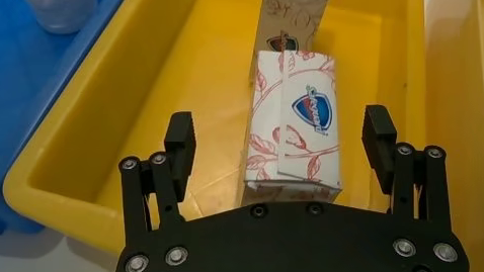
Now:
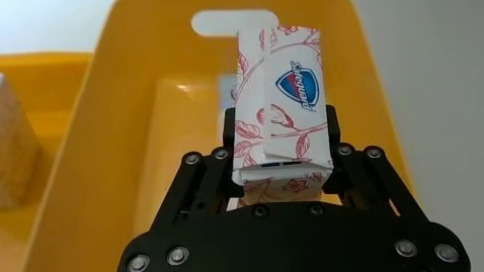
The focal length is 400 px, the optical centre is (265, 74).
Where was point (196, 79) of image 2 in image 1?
out of view
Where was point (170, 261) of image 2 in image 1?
on the gripper
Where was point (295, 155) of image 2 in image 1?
moved
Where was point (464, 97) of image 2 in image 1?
out of view
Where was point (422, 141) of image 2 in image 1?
out of view
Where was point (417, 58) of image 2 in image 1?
out of view
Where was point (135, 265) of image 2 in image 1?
on the gripper
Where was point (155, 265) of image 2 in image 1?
on the gripper
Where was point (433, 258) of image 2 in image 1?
on the gripper
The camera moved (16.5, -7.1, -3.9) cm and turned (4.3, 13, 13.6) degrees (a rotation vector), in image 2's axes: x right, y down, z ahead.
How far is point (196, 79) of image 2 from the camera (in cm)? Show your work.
Match in image 1: out of view, so can't triangulate
Depth: about 41.5 cm
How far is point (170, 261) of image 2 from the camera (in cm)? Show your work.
Match in image 1: it moves with the camera, so can't triangulate
Depth: about 10.7 cm
